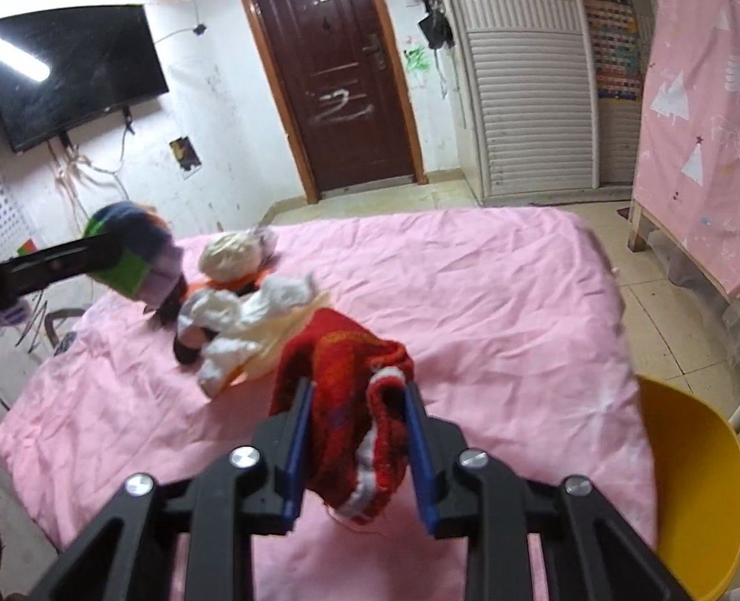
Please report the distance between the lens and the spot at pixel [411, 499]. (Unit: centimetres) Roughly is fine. About 13 cm.
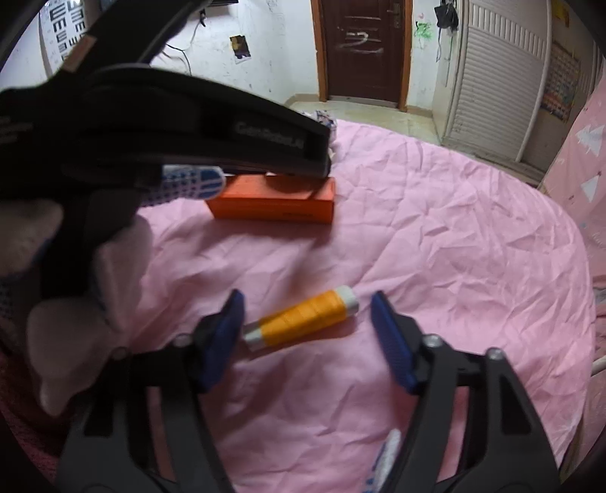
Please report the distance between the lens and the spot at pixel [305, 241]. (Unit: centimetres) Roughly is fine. About 15 cm.
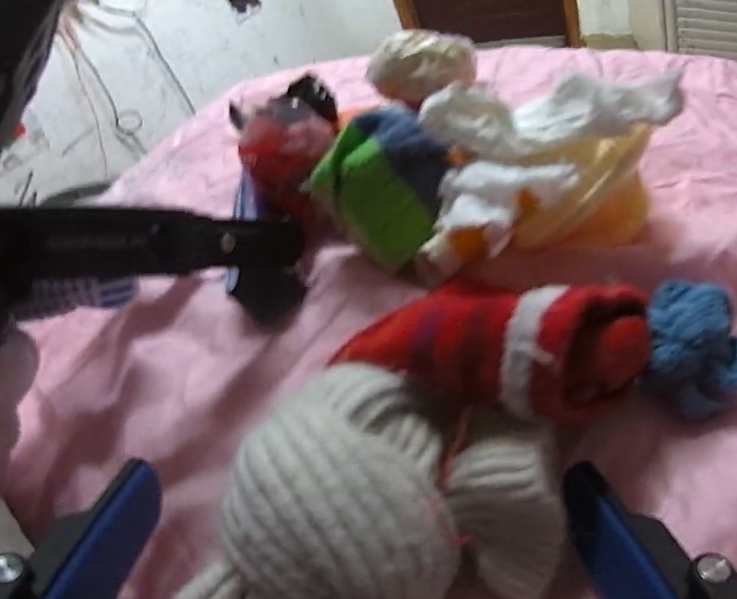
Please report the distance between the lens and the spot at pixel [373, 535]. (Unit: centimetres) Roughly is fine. About 7 cm.
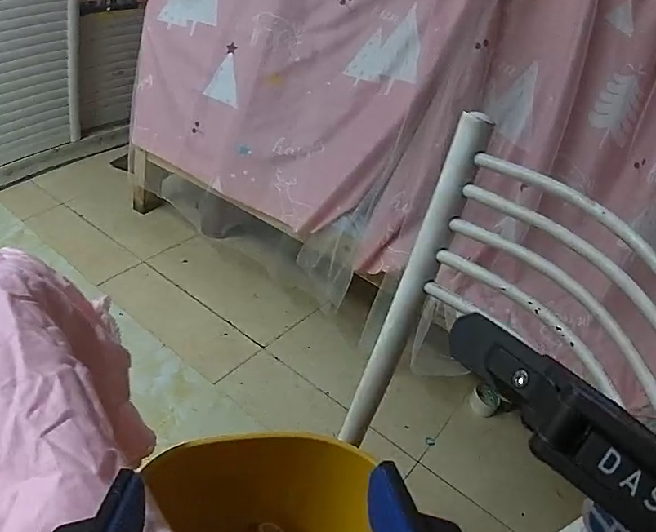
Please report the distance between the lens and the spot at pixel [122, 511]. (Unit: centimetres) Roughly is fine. About 9 cm.
